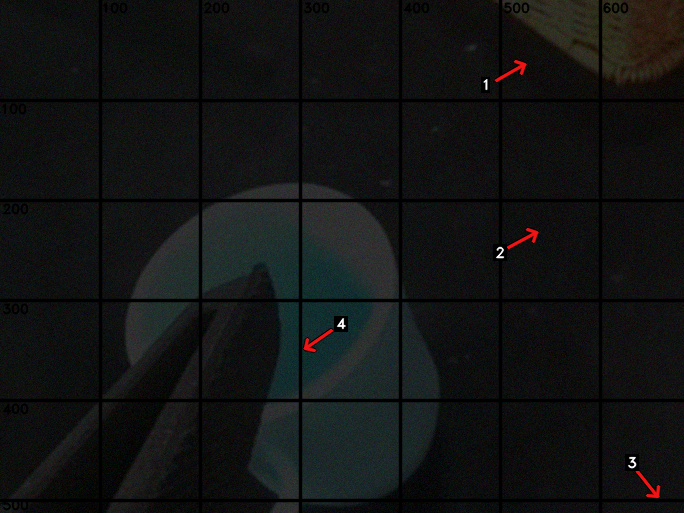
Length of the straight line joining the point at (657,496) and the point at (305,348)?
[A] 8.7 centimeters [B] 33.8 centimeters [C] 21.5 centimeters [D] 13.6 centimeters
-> [D] 13.6 centimeters
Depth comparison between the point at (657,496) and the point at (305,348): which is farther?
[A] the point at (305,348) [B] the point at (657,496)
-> [A] the point at (305,348)
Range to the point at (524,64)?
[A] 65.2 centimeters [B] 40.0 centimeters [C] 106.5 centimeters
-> [B] 40.0 centimeters
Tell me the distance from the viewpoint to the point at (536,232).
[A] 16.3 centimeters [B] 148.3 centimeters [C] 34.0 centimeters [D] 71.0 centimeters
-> [C] 34.0 centimeters
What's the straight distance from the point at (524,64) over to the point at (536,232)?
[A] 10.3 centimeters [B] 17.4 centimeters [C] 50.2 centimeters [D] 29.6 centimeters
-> [A] 10.3 centimeters
